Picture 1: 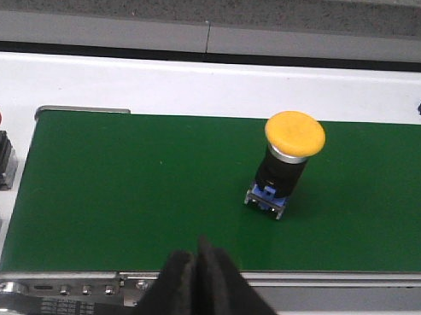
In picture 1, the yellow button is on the right.
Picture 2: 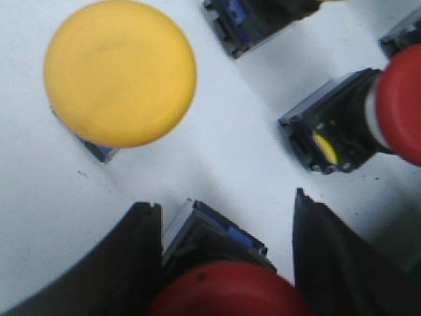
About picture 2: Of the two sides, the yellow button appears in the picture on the left.
